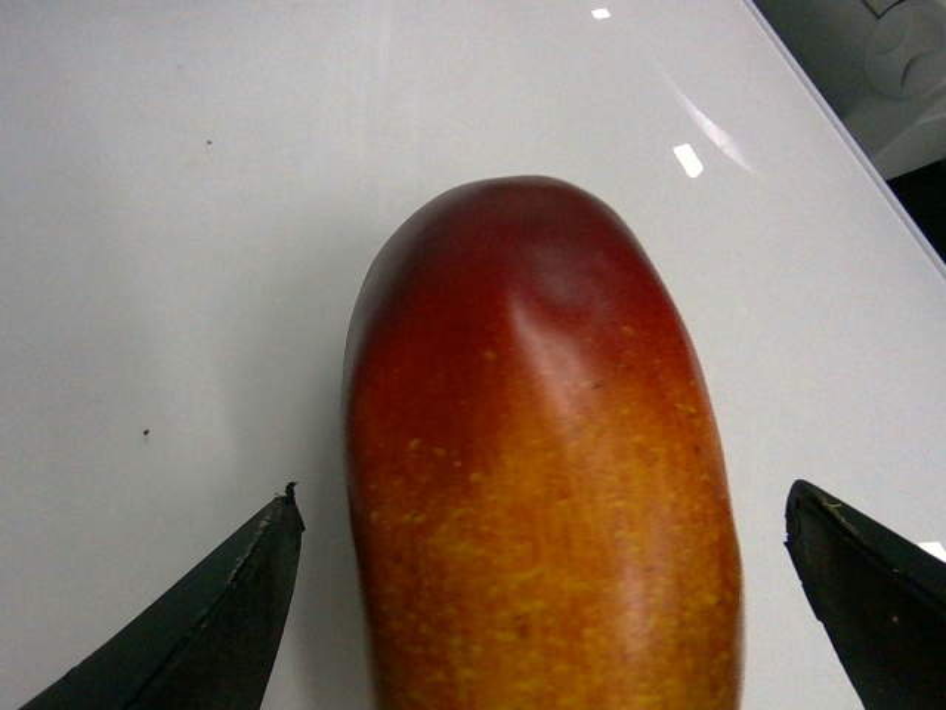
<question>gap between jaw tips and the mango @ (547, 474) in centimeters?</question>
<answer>about 3.2 cm</answer>
